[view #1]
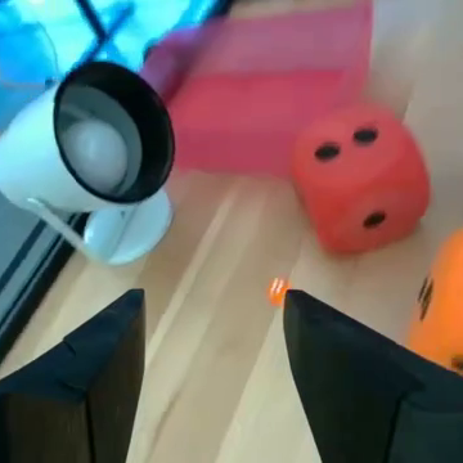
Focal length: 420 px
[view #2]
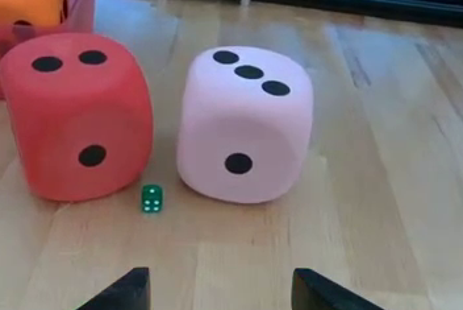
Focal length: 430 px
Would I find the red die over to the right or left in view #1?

right

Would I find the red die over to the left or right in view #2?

left

